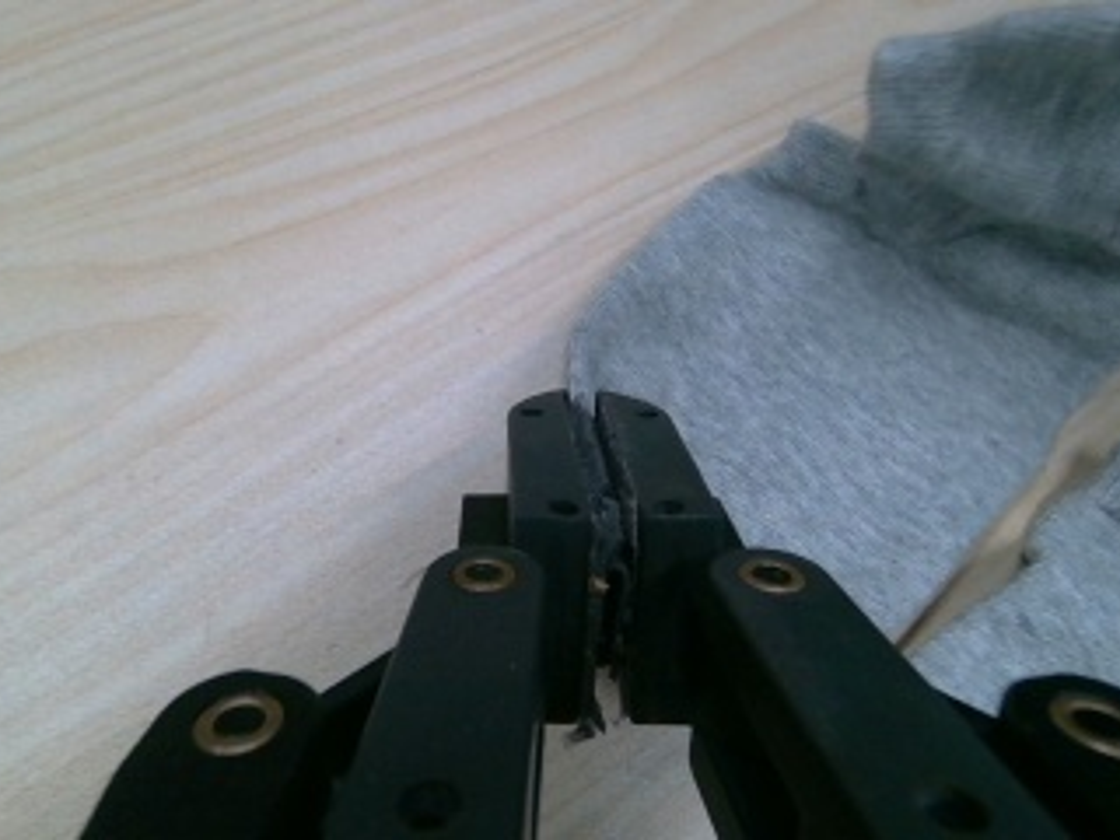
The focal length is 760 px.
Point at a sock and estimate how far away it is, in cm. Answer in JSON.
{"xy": [869, 316], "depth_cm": 13.6}
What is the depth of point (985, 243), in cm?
14.6
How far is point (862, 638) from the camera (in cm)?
6.1
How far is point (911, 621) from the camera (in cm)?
10.1
